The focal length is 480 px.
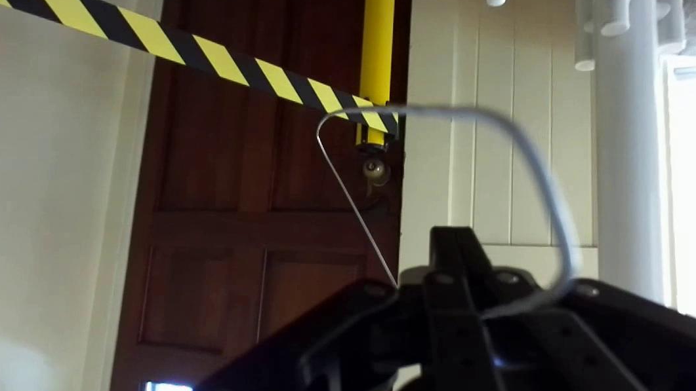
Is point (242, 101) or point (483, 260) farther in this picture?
point (242, 101)

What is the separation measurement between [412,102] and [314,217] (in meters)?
0.390

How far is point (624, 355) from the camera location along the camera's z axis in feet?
0.354

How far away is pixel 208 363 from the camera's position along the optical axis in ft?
4.327

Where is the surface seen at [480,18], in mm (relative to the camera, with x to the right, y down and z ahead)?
(329, -441, 1187)

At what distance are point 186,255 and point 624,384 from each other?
1.436 metres

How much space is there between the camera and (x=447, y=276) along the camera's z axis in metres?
0.127

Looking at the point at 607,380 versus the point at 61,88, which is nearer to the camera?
the point at 607,380

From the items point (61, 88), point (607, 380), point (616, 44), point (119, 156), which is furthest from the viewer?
point (119, 156)

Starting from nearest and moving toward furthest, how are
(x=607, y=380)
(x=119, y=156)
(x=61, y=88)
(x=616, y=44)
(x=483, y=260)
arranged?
1. (x=607, y=380)
2. (x=483, y=260)
3. (x=616, y=44)
4. (x=61, y=88)
5. (x=119, y=156)

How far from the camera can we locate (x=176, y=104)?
1.549 metres

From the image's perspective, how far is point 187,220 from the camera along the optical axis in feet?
4.706

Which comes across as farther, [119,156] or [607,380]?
[119,156]

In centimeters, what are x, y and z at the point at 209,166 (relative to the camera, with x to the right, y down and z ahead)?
(-40.9, -8.5, 144.5)

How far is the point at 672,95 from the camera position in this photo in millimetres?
986

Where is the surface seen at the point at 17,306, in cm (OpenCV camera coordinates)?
(-84.9, 28.8, 127.4)

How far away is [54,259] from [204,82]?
66.1cm

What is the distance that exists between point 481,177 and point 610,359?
1.057m

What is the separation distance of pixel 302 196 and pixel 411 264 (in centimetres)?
35.8

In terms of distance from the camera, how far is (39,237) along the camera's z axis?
1.330m

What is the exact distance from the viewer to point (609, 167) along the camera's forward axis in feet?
0.987

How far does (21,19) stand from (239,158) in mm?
658

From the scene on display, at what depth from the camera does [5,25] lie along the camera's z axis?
1.270 meters
